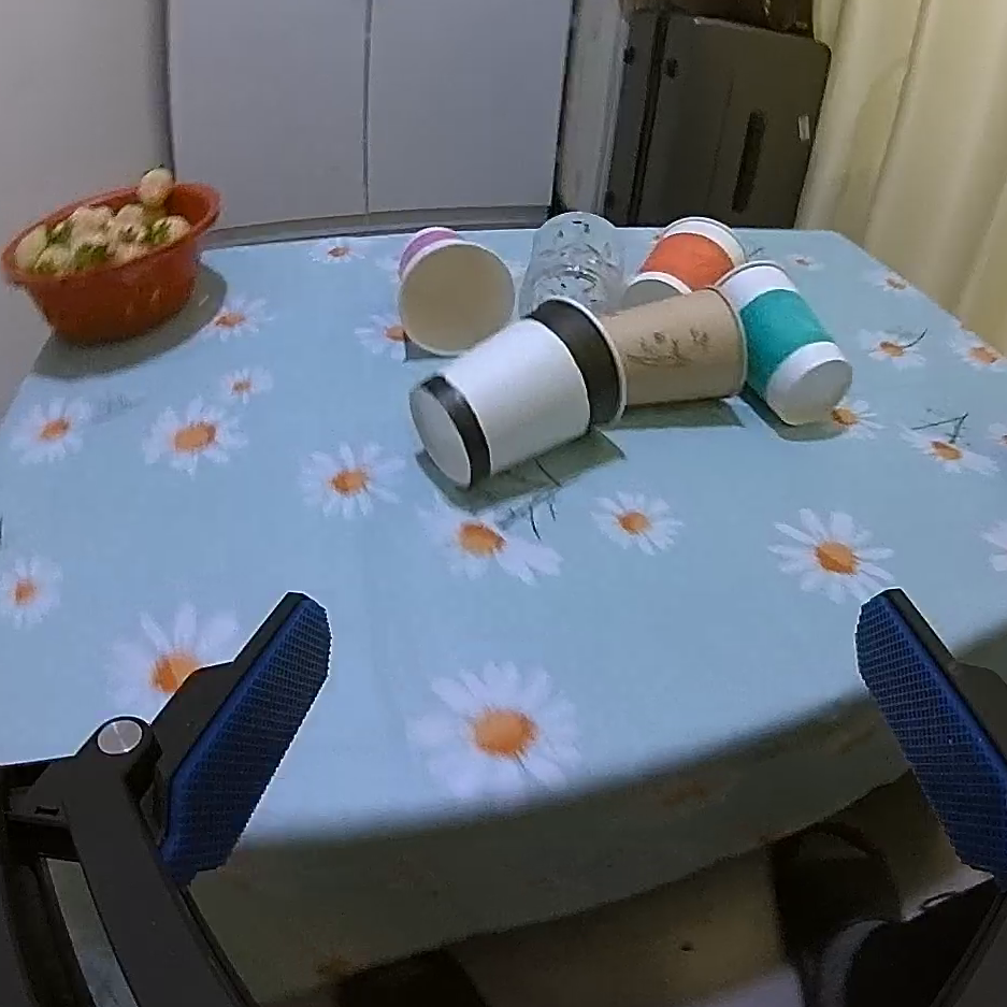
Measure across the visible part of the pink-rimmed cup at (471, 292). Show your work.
Physical size ≈ 7.4 cm
Opposite edges: (398, 292), (515, 292)
Apparent size = 515 − 398 = 117 px
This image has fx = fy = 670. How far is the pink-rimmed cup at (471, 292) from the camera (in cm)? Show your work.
Depth = focal length × physical size / apparent size = 670 × 7.4 / 117 = 42.4 cm
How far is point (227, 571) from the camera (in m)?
0.257
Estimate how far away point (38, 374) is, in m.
0.343
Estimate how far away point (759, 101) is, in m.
1.221
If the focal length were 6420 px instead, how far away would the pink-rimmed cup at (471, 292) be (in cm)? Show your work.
Depth = focal length × physical size / apparent size = 6420 × 7.4 / 117 = 406.1 cm
